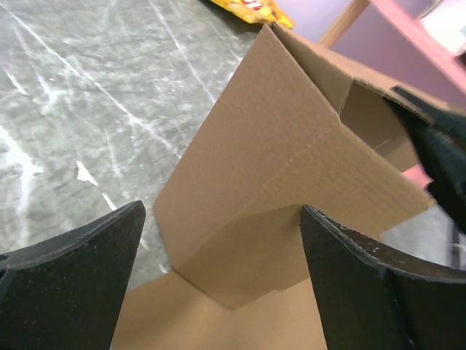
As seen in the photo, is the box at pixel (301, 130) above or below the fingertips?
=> above
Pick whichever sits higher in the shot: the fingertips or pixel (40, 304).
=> the fingertips
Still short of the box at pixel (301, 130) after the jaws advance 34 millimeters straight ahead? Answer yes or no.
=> no
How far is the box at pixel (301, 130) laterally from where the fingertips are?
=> right by 37 millimeters
